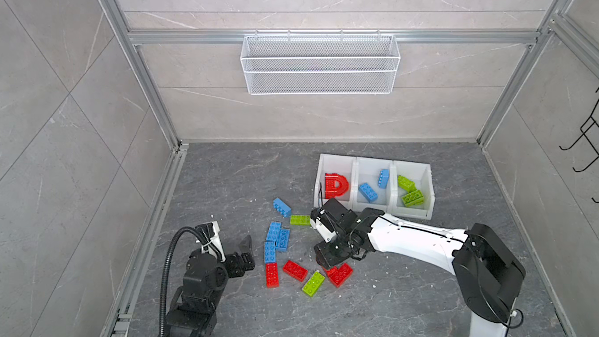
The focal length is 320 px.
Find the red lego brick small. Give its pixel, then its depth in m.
(297, 271), 0.891 m
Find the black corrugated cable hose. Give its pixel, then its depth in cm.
(190, 229), 62.3 cm
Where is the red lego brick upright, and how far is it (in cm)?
(272, 271), 89.4 cm
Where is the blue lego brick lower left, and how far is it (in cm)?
(270, 245), 93.9 cm
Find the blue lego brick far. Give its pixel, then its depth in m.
(283, 209), 1.011 m
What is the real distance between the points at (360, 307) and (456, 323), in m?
0.245
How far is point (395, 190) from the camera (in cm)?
99.7
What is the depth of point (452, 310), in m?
0.847
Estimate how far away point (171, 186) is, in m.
1.128
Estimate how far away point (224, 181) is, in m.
1.114
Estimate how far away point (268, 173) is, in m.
1.137
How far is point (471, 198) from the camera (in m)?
1.076
